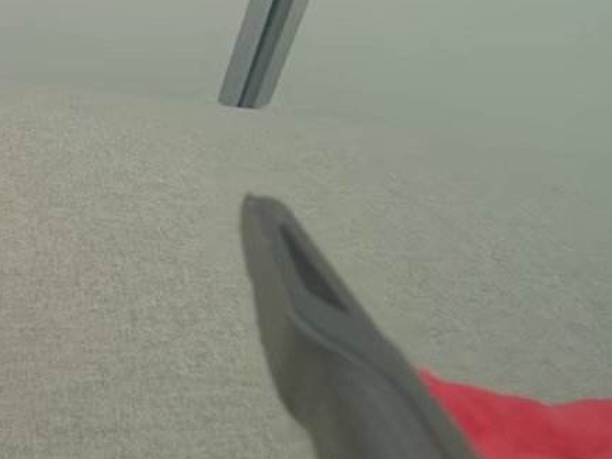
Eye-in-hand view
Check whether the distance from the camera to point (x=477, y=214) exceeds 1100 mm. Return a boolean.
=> False
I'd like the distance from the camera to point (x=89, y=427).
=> 21.3 cm.
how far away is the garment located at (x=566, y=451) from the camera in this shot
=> 28.9 cm.
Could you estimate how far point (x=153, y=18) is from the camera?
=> 70.0 cm.
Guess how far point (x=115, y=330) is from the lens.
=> 24.9 cm.
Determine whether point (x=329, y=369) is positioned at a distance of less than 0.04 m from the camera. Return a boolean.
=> False
